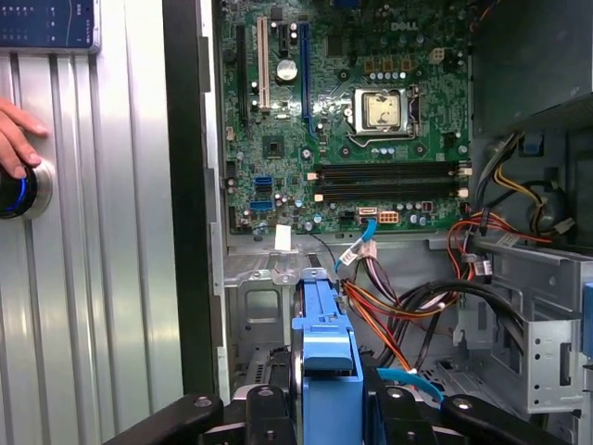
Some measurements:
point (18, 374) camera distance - 15.4 inches.
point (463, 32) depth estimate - 14.2 inches.
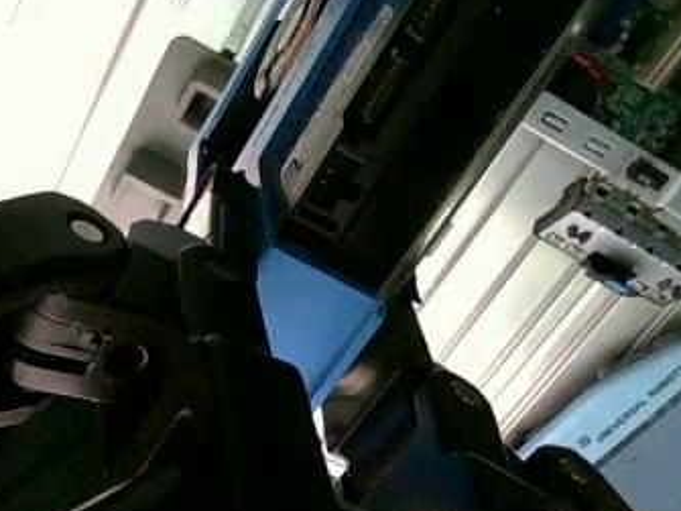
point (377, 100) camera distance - 5.5 inches.
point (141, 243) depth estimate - 4.7 inches.
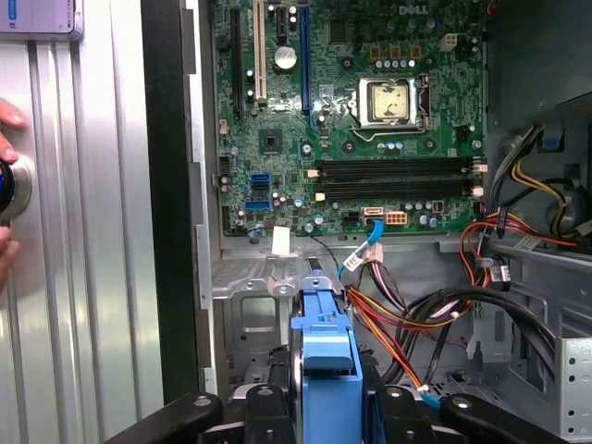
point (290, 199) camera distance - 13.2 inches.
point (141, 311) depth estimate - 14.2 inches.
